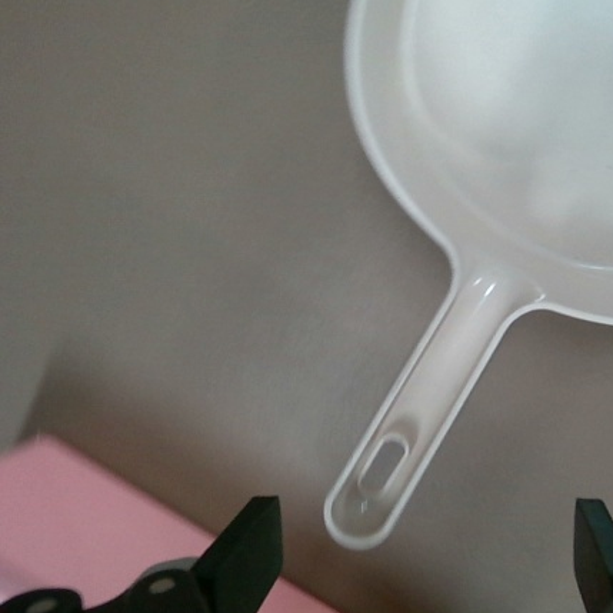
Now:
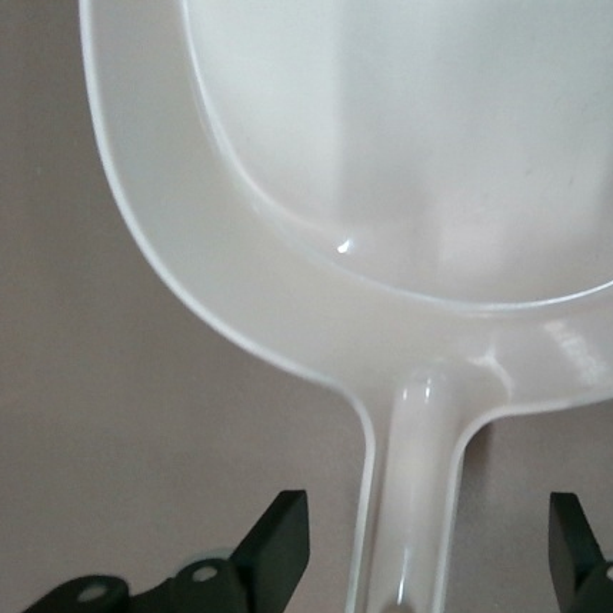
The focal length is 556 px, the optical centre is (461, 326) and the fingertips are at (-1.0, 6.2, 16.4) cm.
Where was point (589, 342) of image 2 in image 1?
[605, 295]
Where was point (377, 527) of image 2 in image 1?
[421, 359]
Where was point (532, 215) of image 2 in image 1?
[594, 199]
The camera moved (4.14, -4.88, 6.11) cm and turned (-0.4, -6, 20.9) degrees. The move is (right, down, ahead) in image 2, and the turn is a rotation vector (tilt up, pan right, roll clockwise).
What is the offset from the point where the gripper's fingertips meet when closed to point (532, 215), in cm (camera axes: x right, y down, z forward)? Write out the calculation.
Match in image 1: (594, 199)
Lens distortion: small
Without the rotation = (594, 199) rotated by (0.4, 6, -20.9) degrees = (599, 141)
Parallax in y = 141 - 215 = -74 px
Pixels from centre = 141 - 326 = -185 px
Depth = (focal length × move down - pixels from centre × move ahead) / parallax = (556 × (-4.88) - (-185) × 6.11) / (-74) = (-2713.28 - (-1130.35)) / (-74) = -1582.93 / (-74) = 21.4 cm
Right of the camera = (x - centre x) × depth / focal length = (532 - 461) × 21.4 / 556 = 2.7 cm
Down from the camera = (y - centre y) × depth / focal length = (215 - 326) × 21.4 / 556 = -4.3 cm
Offset = (right, down, depth) - fingertips = (2.7, -4.3, 21.4) - (-1.0, 6.2, 16.4) = (3.7, -10.5, 5.0) cm
Would the fingertips close on that exact spot? no
